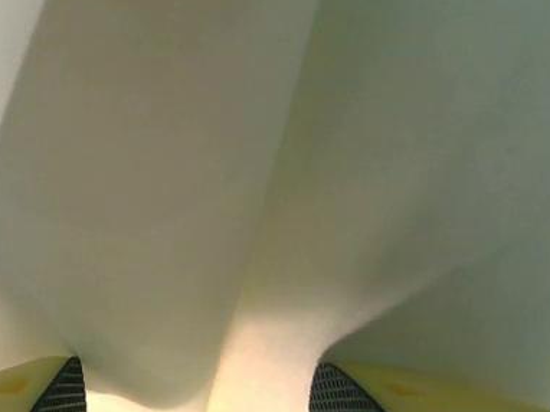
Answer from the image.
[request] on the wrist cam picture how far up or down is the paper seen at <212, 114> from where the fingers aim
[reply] Target offset 45 millimeters up.
